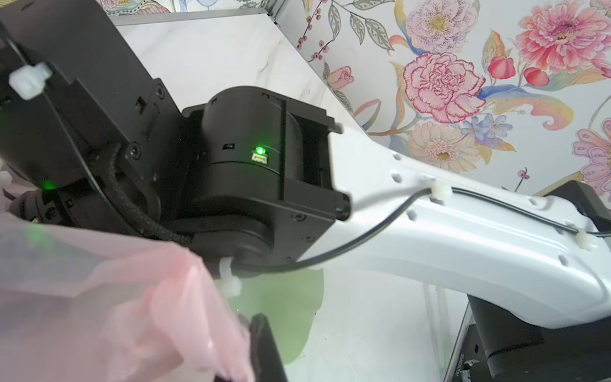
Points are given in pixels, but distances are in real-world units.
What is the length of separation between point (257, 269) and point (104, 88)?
9.3 centimetres

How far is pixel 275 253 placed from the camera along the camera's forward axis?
159 mm

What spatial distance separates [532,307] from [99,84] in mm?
254

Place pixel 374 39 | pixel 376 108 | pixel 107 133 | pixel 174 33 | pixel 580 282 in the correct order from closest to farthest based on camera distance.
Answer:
pixel 107 133, pixel 580 282, pixel 174 33, pixel 374 39, pixel 376 108

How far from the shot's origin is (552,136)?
67.3cm

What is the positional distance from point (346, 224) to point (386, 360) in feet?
1.352

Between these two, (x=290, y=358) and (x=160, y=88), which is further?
(x=290, y=358)

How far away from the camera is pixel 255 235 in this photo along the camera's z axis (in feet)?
0.452

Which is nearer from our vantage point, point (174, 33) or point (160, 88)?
point (160, 88)

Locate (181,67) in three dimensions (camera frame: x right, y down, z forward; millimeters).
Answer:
(-213, -198, 520)

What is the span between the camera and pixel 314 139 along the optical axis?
17.3 cm

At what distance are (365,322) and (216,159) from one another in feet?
1.407

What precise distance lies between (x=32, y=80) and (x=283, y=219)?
102 millimetres

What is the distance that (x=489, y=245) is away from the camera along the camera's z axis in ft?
0.611

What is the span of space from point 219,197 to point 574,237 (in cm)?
20.9

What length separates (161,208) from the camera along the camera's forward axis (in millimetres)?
137

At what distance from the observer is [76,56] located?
96mm

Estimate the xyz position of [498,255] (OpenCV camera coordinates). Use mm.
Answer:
(94, 28, 189)

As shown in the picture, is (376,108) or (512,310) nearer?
(512,310)

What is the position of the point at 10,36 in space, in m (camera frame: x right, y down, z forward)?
(-0.095, -0.046, 0.088)

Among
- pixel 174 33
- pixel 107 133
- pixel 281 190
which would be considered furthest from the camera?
pixel 174 33

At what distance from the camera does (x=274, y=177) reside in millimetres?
141

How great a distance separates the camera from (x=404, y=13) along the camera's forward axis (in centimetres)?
70.1
